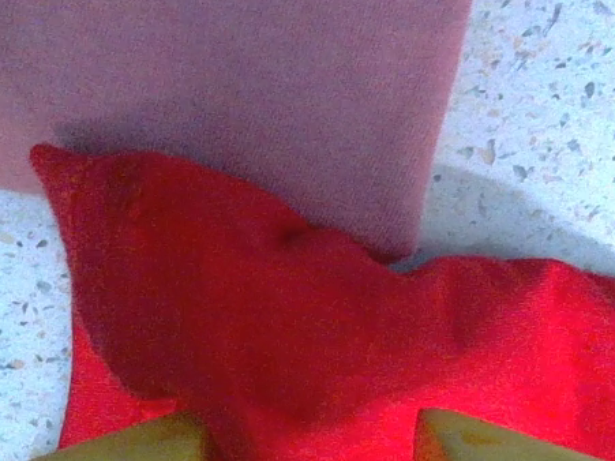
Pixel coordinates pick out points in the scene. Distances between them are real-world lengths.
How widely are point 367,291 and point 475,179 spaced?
4.1cm

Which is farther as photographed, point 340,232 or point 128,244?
point 340,232

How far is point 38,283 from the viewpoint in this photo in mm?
133

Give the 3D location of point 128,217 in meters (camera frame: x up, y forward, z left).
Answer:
(0.003, 0.104, 0.035)

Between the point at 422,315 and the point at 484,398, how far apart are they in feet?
0.085

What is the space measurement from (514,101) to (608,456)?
3.60 inches

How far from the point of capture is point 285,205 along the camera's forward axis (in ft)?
0.411

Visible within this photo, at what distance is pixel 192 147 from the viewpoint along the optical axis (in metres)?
0.124

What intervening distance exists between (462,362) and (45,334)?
103 mm

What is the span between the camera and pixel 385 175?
4.94 inches

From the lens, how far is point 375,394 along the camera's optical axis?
11.5 cm

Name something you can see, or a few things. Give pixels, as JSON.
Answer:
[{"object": "pink t-shirt", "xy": [216, 37]}]

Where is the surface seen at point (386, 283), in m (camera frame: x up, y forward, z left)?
(-0.012, 0.121, -0.018)

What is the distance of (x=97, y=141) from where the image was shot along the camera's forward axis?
0.123m

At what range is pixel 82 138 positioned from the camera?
122 millimetres

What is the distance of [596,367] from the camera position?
12.7 centimetres
